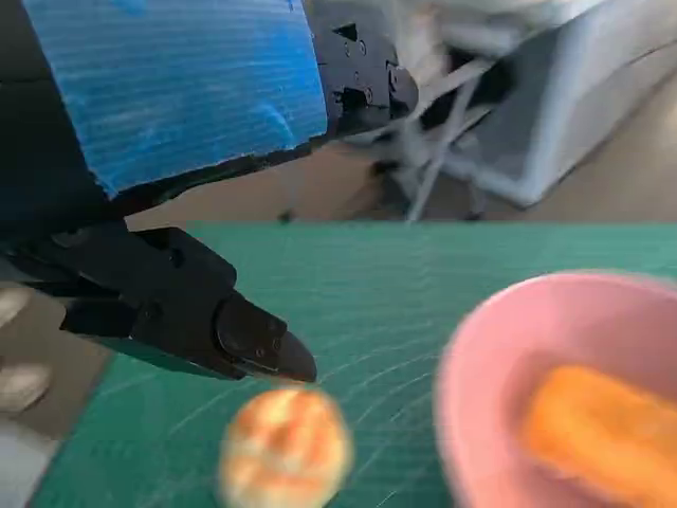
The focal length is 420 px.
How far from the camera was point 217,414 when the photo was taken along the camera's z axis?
0.972 ft

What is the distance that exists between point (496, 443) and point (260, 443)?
13.6cm

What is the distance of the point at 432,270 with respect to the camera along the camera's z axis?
38.8 cm

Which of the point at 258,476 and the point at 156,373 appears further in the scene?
the point at 156,373

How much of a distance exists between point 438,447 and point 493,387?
58 millimetres

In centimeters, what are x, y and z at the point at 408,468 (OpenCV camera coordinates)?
(4.6, 13.6, 26.4)

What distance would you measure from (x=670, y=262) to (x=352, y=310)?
0.294 metres

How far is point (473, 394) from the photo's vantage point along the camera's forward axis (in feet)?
0.775

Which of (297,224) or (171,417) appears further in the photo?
(297,224)

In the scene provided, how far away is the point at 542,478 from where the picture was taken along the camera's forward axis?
0.772ft

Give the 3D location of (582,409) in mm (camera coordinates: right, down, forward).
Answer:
(137, 85, 230)

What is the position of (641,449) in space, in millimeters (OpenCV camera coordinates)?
(156, 99, 211)

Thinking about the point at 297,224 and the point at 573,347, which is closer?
the point at 573,347

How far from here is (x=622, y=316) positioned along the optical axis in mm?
257

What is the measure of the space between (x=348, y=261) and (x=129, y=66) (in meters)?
0.353

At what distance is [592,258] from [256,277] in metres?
0.317

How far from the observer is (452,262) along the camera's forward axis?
1.291 feet

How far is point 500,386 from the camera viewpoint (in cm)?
25.4

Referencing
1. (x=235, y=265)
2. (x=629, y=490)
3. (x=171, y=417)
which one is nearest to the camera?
(x=629, y=490)

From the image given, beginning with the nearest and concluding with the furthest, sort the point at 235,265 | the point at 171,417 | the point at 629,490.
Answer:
the point at 629,490
the point at 171,417
the point at 235,265

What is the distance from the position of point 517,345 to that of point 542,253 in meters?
0.168

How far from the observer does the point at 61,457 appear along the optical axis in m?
0.280

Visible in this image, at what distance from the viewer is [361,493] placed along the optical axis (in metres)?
0.255
